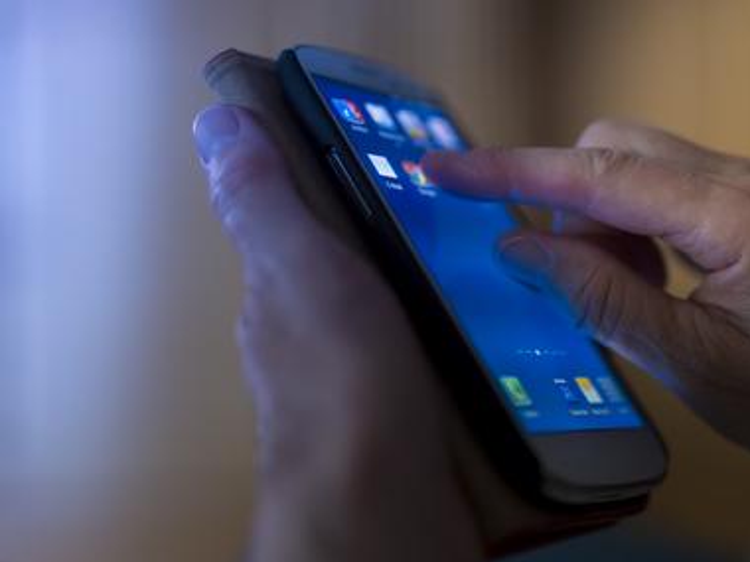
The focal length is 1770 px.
The phone screen at (472, 271) — real length? (in m) Just the number. 0.108
The black phone case length? (in m) Just the number. 0.133
How far does the phone screen at (472, 271) lie from the point of view of this shot? (in m) Just the number. 0.424
The smartphone — real length? (in m) Just the number. 0.130
